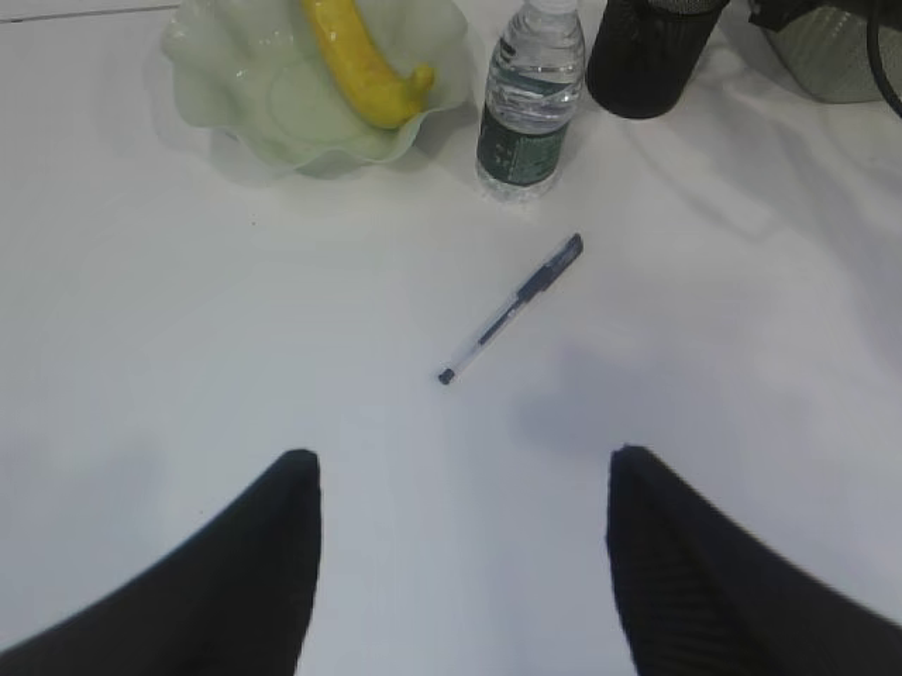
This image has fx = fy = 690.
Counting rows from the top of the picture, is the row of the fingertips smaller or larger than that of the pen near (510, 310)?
Larger.
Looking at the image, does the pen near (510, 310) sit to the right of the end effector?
Yes.
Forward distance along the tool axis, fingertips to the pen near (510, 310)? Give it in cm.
34.3 centimeters.
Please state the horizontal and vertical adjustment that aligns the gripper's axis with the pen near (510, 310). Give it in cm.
Right by 3.6 centimeters and down by 9.5 centimeters.
